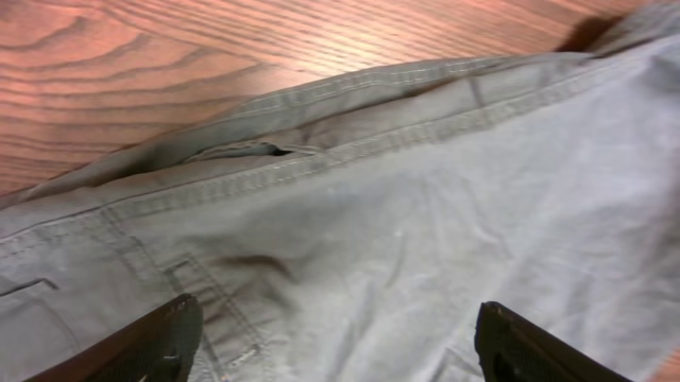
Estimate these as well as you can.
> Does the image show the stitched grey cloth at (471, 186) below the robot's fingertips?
No.
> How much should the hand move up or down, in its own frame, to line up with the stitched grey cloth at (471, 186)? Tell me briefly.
The gripper should go 31 mm down.
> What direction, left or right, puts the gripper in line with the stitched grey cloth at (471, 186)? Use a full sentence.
From the hand's current position, the stitched grey cloth at (471, 186) is to the right.
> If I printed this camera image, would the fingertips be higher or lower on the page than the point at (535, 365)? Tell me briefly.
In the camera image, the fingertips appear higher than the point at (535, 365).
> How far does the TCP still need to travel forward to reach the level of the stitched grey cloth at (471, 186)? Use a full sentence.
In the pointing direction, the distance still to close between the jaws and the stitched grey cloth at (471, 186) is 150 mm.
